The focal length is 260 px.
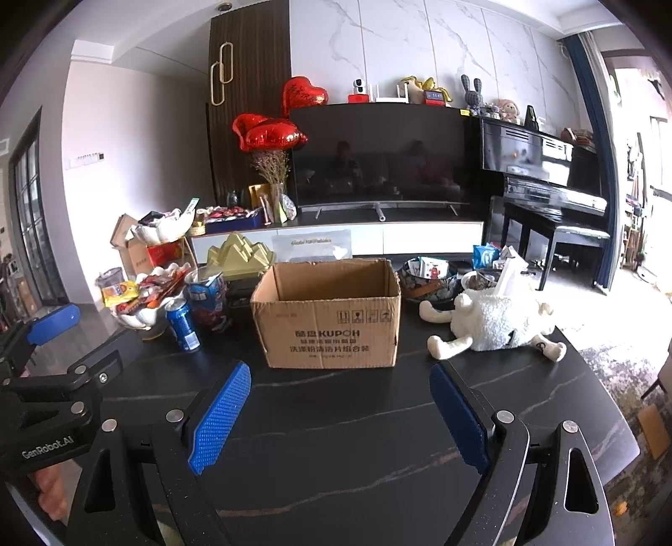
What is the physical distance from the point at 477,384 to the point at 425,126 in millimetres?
1659

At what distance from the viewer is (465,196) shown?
1641 mm

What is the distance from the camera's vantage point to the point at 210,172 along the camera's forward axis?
326.6 centimetres

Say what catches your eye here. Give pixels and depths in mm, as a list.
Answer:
- white shell bowl [141,317]: 451 mm
- blue snack tub [208,296]: 516 mm
- white plush sheep [496,321]: 415 mm
- blue soda can [183,326]: 468 mm

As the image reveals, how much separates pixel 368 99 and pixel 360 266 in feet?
4.80

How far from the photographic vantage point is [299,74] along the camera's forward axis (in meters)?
1.35

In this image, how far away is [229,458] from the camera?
11.37 inches

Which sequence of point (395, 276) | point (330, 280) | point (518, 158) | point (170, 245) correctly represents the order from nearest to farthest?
1. point (395, 276)
2. point (330, 280)
3. point (518, 158)
4. point (170, 245)

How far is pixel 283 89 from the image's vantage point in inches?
52.12

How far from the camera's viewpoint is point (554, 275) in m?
1.59

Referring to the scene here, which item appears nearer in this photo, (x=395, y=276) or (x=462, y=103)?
(x=395, y=276)

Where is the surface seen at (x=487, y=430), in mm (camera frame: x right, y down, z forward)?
(48, 46, 65)

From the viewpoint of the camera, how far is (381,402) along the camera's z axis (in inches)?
14.91

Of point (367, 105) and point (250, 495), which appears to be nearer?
point (250, 495)

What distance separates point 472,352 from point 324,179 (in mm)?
1519

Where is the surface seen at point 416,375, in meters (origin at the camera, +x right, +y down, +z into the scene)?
(0.133, 0.151, 0.422)

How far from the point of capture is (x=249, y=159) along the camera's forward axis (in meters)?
1.62

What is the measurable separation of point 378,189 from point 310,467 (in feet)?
5.54
